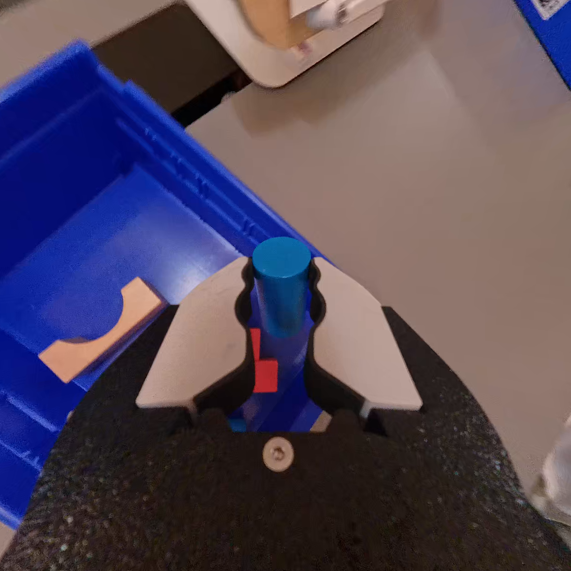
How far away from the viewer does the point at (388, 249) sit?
30.6 centimetres from the camera.

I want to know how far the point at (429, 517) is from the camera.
It's 4.2 centimetres away.

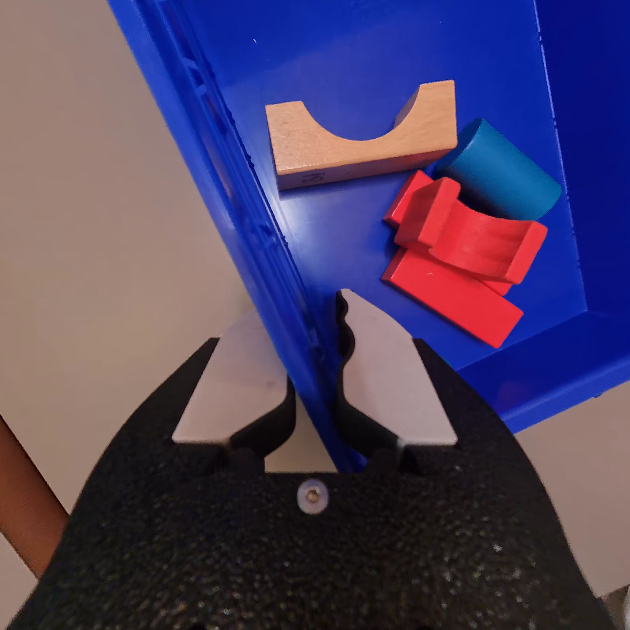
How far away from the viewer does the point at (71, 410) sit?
16.6 centimetres from the camera.

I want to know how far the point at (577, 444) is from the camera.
It's 22.1 centimetres away.

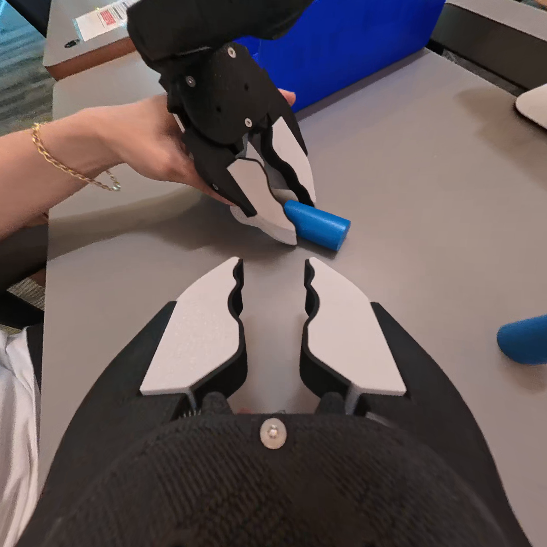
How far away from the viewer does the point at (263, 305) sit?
20.6 centimetres from the camera.

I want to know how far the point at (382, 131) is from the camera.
It's 28.0 centimetres away.

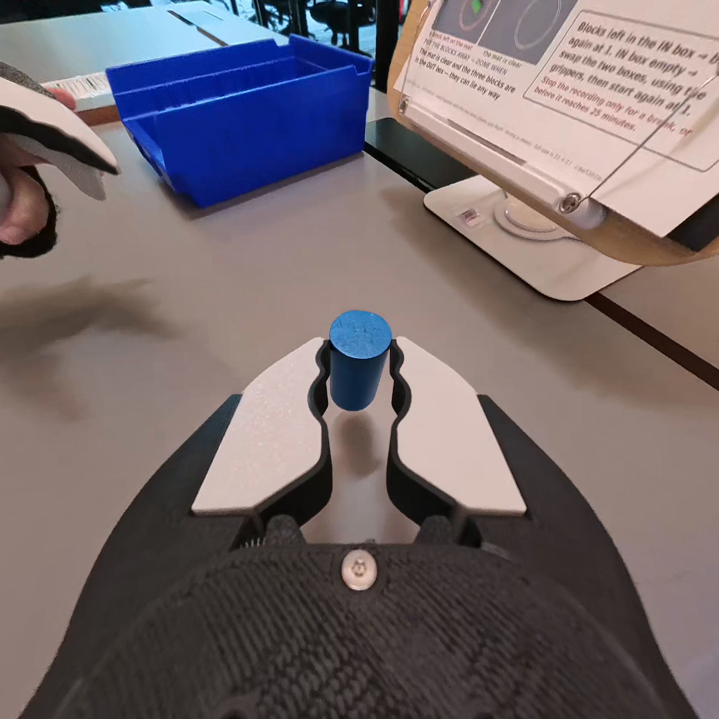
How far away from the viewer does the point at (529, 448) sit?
7.7 centimetres from the camera.

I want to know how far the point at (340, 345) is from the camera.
It's 13.7 centimetres away.

